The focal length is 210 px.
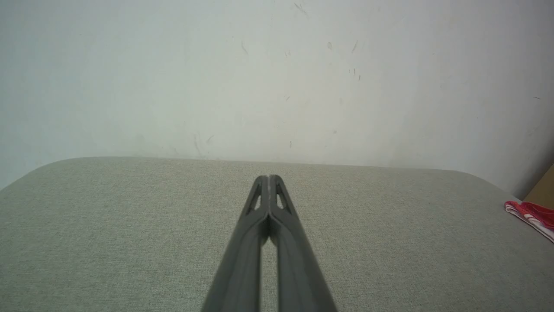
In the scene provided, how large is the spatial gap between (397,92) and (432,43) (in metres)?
0.139

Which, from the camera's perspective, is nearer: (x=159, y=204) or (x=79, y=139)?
(x=159, y=204)

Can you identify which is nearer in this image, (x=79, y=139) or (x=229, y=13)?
(x=229, y=13)

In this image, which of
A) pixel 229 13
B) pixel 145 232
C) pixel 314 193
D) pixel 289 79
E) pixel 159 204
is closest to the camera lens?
pixel 145 232

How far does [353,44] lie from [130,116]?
22.71 inches

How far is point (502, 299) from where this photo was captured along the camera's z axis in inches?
8.58

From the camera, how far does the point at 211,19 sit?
448mm

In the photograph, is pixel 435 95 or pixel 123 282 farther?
pixel 435 95

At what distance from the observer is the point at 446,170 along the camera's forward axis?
0.490 m

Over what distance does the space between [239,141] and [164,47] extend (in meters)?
0.283

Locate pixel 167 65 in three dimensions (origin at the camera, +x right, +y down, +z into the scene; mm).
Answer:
(-244, -194, 483)

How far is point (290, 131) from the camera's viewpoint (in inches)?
23.47

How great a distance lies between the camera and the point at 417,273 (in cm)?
23.7

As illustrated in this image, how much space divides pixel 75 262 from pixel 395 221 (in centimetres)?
40.7

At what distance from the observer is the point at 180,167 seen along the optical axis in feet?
1.331

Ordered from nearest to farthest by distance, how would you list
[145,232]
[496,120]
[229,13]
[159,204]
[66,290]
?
[66,290] < [145,232] < [159,204] < [229,13] < [496,120]

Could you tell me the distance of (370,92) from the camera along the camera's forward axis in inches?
22.24

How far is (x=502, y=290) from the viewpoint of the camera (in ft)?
0.743

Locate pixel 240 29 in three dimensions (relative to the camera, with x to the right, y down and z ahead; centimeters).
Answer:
(-7.5, -26.5, 46.3)

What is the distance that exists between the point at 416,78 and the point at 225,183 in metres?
0.559

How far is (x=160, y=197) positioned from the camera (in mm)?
318

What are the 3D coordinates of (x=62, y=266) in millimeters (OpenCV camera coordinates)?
(-225, 123, 213)

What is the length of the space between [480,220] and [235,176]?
1.371 ft
